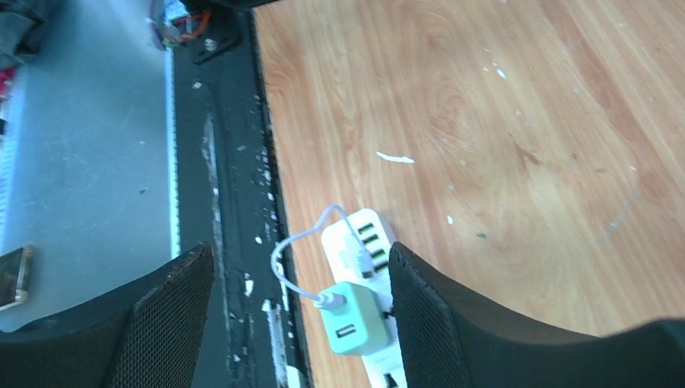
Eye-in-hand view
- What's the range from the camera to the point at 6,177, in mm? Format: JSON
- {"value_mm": 605}
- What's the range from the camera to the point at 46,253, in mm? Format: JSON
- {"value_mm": 505}
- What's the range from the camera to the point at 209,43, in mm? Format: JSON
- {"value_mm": 484}
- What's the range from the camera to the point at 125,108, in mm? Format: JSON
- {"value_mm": 527}
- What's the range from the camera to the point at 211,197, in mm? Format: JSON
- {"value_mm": 415}
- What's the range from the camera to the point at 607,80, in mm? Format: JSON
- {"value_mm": 298}
